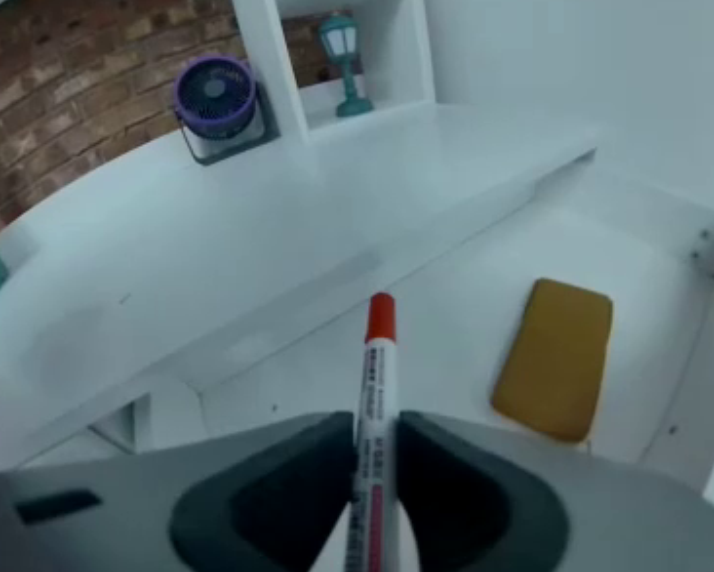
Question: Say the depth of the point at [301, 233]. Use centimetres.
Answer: ~21.5 centimetres.

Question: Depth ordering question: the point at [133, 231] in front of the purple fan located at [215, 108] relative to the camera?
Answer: Yes.

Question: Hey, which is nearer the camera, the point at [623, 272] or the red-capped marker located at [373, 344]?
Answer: The red-capped marker located at [373, 344].

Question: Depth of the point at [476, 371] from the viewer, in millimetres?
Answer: ~234 millimetres.

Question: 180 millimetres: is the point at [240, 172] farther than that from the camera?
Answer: Yes.

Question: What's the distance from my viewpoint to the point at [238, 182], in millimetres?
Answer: ~364 millimetres.

